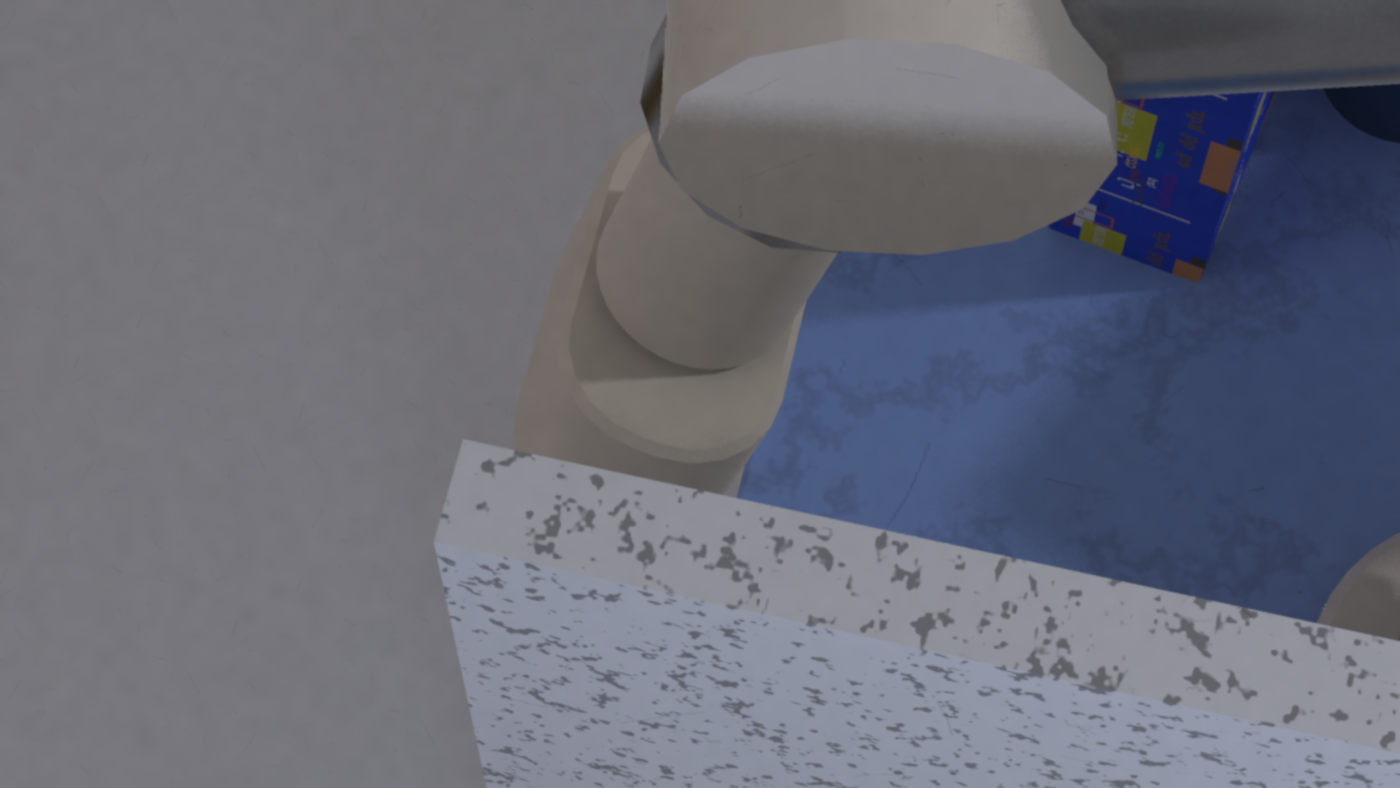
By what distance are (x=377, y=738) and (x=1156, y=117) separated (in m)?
1.062

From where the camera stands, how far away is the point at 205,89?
2171 millimetres

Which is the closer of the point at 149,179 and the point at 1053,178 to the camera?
the point at 1053,178

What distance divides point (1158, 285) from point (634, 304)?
378 mm

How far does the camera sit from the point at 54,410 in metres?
2.077

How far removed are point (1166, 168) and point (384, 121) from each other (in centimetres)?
116.9

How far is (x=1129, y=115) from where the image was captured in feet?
3.391

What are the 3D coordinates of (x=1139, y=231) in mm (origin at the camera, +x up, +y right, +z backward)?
(55, 148, -1098)

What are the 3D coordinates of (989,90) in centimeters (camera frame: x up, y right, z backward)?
(5.9, 5.6, -63.0)

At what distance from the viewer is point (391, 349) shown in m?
2.093

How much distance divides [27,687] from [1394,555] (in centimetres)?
116.3

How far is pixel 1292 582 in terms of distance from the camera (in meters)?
1.070

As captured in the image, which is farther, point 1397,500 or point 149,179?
point 149,179

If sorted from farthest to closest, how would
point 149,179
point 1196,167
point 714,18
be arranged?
point 149,179 → point 1196,167 → point 714,18

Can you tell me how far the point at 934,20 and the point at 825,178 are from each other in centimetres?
6.0

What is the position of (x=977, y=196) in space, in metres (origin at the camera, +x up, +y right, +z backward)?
(0.041, 0.057, -0.671)

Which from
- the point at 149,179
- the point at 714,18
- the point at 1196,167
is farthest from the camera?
the point at 149,179

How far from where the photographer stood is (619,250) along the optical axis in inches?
30.52

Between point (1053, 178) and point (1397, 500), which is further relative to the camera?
point (1397, 500)

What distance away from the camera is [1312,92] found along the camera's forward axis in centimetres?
114.4

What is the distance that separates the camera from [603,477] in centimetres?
57.3

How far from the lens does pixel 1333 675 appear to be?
558 millimetres

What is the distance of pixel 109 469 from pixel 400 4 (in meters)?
0.380
